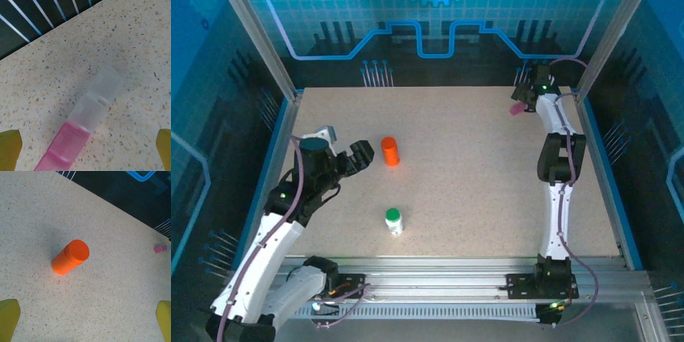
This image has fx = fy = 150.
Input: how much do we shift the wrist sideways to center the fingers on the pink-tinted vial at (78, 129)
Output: Around 8mm to the left.
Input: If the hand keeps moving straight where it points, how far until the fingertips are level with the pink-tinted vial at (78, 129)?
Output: Approximately 20mm.
